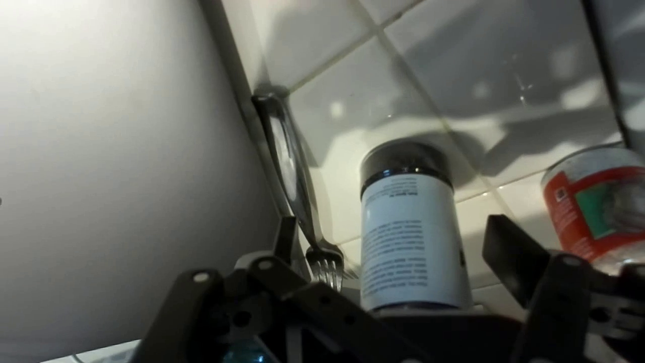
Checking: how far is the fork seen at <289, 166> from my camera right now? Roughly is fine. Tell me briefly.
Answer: 19 centimetres.
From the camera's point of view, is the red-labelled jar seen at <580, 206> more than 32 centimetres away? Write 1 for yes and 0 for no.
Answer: 0
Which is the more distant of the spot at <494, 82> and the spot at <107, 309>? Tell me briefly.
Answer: The more distant is the spot at <107, 309>.
